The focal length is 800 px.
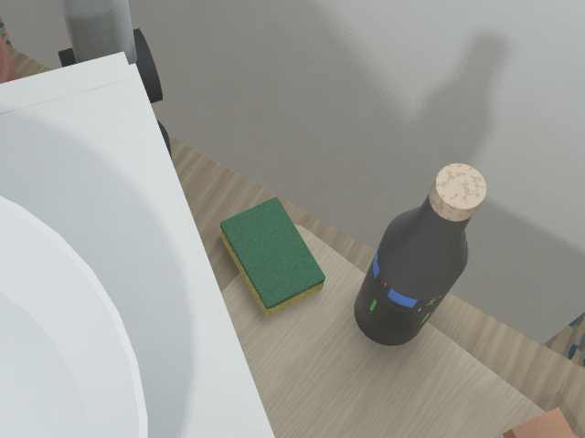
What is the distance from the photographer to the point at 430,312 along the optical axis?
0.596 meters

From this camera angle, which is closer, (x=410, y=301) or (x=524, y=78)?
(x=410, y=301)

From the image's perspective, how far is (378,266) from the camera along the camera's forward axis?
0.564 m

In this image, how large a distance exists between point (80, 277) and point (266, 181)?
1.042 metres

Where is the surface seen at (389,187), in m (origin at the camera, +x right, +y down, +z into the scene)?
(0.141, -0.046, 1.154)

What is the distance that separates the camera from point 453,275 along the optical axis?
0.534 m

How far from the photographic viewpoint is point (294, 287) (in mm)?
648

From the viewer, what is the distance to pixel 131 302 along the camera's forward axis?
1.166 feet

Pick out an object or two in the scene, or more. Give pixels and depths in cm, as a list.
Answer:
- sponge [271, 256]: 65.8 cm
- bottle [420, 258]: 51.9 cm

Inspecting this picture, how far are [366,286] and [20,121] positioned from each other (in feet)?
1.003

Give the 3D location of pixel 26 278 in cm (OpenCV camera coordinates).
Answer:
(-11.2, 2.5, 33.6)

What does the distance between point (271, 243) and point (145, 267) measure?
305mm

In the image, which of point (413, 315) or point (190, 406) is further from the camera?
point (413, 315)

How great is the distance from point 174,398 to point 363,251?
0.378 meters

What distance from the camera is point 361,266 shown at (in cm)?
69.0

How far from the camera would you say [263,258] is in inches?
25.87

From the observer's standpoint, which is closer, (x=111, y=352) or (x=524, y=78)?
(x=111, y=352)

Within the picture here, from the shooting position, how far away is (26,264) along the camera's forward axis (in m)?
0.332
